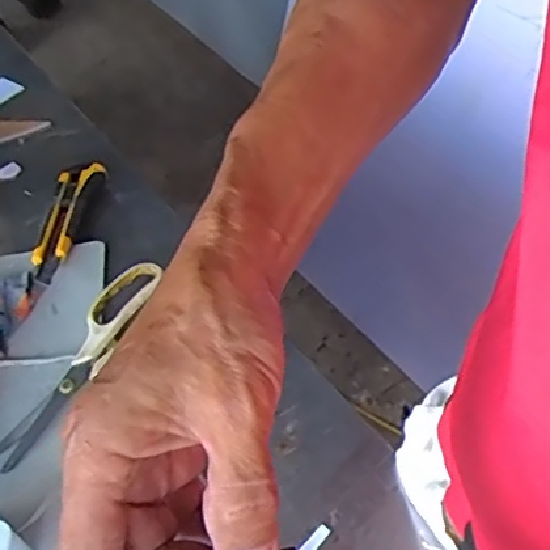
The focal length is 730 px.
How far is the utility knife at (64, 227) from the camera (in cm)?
67.0
